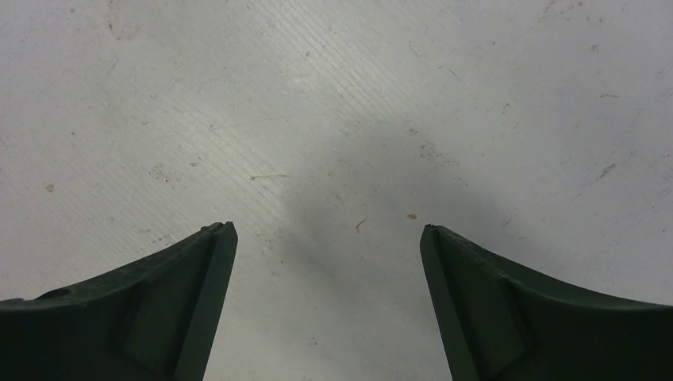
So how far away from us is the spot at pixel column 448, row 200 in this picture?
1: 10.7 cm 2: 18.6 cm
2
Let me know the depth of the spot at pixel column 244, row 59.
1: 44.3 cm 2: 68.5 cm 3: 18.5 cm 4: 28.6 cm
3
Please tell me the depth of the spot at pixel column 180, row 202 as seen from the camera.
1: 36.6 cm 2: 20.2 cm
2
